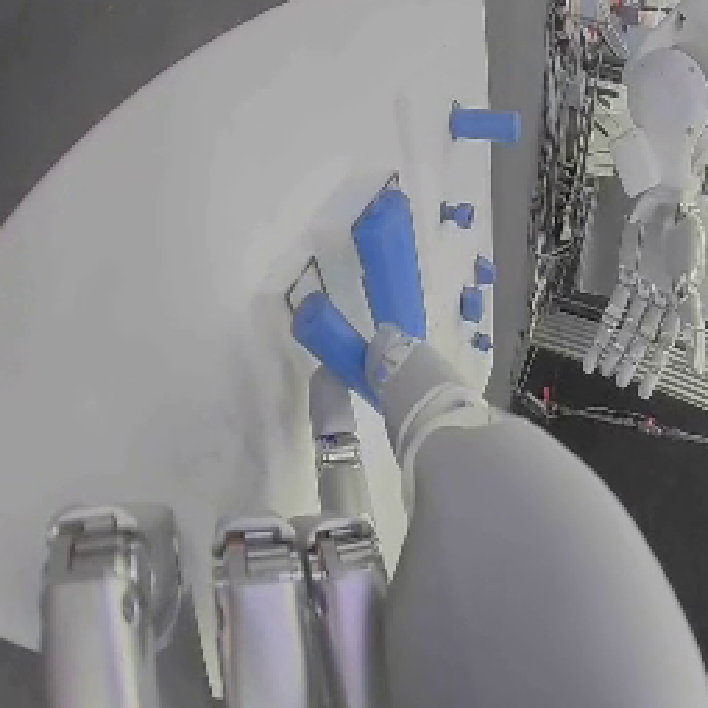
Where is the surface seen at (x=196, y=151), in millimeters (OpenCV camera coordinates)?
(-48, -50, 108)

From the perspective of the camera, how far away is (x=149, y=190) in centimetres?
9.8

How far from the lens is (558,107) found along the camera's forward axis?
576 mm

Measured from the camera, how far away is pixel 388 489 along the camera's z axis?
25.0cm

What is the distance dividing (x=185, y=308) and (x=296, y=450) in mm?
74

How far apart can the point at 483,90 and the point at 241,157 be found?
24.0cm

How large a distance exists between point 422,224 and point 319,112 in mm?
99

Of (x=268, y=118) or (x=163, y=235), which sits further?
(x=268, y=118)

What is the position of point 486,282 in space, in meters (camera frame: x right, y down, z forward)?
(0.117, -0.055, 0.328)

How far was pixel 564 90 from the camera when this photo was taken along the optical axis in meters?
0.580

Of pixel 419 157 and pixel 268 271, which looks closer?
pixel 268 271

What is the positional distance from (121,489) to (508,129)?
23.9 centimetres

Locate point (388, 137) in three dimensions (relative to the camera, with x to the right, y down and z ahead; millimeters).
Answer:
(15, -88, 184)

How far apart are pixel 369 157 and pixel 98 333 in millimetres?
130

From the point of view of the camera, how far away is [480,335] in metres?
0.336

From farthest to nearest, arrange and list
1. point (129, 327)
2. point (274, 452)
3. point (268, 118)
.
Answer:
point (274, 452)
point (268, 118)
point (129, 327)

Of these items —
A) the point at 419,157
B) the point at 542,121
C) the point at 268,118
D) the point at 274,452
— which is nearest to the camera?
the point at 268,118

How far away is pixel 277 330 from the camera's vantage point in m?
0.146

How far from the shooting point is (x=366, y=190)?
177 millimetres

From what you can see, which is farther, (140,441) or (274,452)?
(274,452)

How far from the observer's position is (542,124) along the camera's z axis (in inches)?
22.12

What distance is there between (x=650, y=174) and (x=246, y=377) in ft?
1.158

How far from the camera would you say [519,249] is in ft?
1.800
